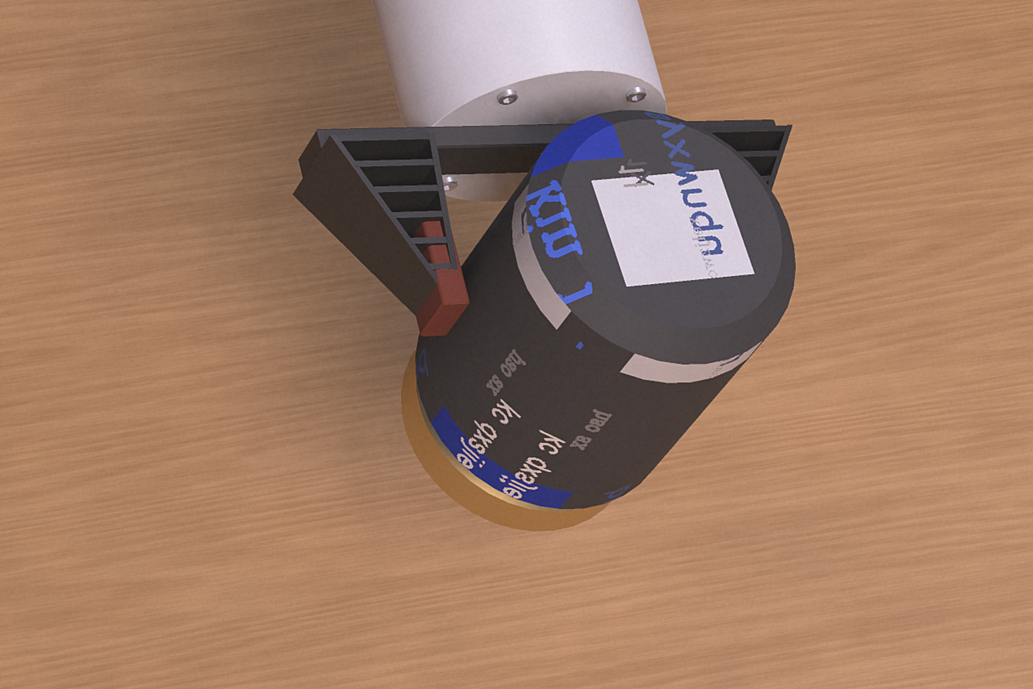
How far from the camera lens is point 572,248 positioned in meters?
0.97

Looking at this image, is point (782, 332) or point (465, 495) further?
point (782, 332)

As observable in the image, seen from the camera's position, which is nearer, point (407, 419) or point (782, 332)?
point (407, 419)

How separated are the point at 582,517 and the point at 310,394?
196mm

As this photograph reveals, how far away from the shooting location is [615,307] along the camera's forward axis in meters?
0.96

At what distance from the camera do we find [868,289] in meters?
1.24

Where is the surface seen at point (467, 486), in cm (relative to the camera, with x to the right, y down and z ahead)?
(-1.2, 3.4, 103.6)

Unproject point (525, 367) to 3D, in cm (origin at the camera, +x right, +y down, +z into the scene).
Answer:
(0.2, 0.5, 98.9)

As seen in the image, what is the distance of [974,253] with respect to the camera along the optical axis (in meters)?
1.25

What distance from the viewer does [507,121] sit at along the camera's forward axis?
103.1 centimetres

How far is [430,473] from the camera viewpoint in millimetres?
1043

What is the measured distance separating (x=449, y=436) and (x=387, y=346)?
0.21 metres

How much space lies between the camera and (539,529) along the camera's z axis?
3.434ft

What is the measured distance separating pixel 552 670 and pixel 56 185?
0.22 metres

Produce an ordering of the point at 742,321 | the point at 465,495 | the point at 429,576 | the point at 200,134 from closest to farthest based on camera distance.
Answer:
the point at 742,321 < the point at 465,495 < the point at 429,576 < the point at 200,134

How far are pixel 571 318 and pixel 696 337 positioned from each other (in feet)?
0.09

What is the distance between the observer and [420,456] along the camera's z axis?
3.425 ft

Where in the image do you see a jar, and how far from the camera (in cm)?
(598, 319), 96.5 cm
